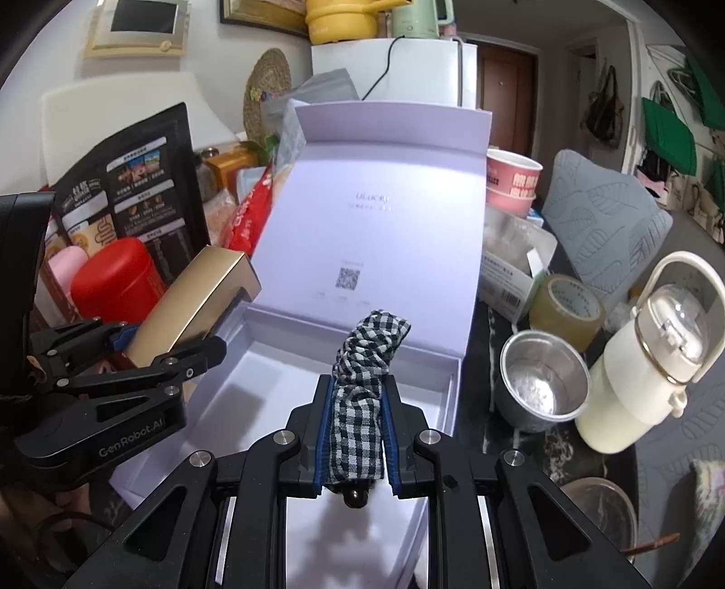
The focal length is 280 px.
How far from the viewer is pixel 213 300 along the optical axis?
0.153 meters

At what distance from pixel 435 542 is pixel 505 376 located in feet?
0.597

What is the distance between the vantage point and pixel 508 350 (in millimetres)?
219

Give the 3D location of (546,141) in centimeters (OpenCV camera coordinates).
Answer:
(212.8, -188.2, 216.9)

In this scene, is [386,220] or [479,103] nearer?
[386,220]

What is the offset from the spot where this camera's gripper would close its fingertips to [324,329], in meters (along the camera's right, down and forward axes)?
(-0.029, -0.019, 0.112)

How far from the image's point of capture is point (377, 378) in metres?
0.111

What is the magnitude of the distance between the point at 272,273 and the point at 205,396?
13.9 cm

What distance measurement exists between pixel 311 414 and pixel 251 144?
1.678 feet

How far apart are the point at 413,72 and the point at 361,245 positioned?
2.361 ft

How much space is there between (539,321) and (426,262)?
0.181 metres

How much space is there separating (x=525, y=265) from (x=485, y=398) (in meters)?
0.154

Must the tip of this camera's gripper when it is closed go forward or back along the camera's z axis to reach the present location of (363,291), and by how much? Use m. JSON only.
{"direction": "forward", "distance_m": 0.109}

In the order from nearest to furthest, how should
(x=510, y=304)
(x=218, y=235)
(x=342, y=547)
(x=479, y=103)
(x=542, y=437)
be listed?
(x=342, y=547)
(x=542, y=437)
(x=510, y=304)
(x=218, y=235)
(x=479, y=103)

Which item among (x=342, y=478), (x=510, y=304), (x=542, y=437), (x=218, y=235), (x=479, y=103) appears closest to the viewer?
(x=342, y=478)

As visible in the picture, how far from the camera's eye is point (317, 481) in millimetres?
63

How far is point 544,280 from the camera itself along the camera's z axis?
29.1 centimetres

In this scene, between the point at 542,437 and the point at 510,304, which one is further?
the point at 510,304

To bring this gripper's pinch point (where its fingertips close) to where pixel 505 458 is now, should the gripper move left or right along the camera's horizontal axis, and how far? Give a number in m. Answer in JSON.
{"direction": "right", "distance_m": 0.041}

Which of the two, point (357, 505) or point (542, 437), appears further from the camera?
point (542, 437)

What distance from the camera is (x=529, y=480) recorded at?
52 millimetres

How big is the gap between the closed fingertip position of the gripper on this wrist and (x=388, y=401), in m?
0.034

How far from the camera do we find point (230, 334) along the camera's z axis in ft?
0.863

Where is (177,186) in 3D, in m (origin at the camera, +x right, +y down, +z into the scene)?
(-0.199, -0.136, 0.241)

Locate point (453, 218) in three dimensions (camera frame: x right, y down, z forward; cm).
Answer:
(8.9, -8.4, 23.8)

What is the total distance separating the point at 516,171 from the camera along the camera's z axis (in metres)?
0.266

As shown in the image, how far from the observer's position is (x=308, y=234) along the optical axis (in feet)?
0.872
